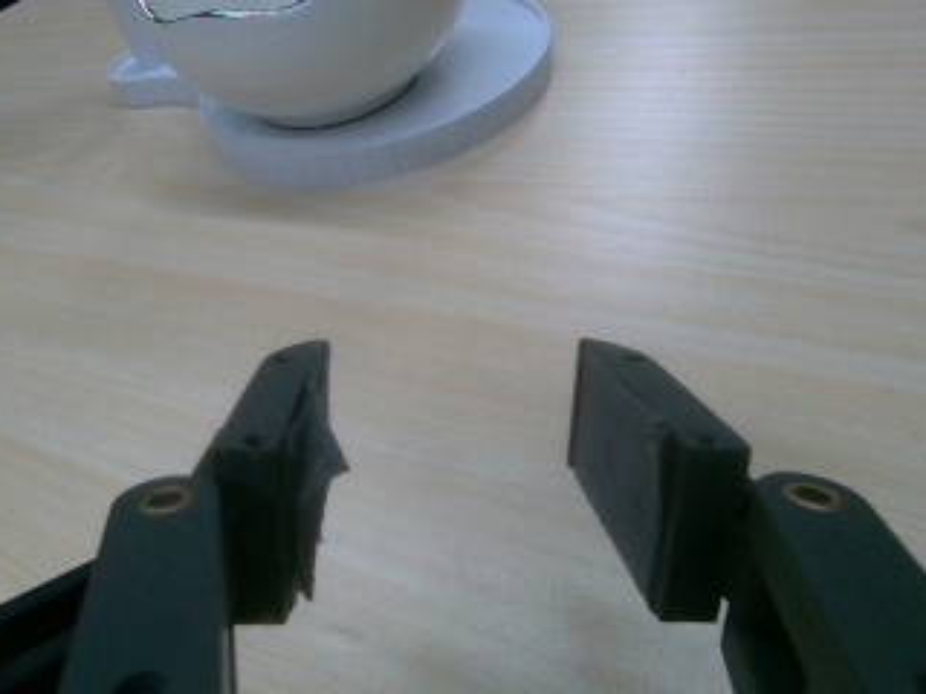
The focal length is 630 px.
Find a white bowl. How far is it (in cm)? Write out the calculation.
Pixel: (299, 62)
Edge pixels: (169, 63), (423, 63)
Size in pixels = 423 - 169 = 254 px
Real size ≈ 9.4 cm
Depth = focal length · real size / size in pixels = 630 · 9.4 / 254 = 23.3 cm
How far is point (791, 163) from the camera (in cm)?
20.5
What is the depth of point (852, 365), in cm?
15.3
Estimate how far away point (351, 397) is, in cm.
18.2
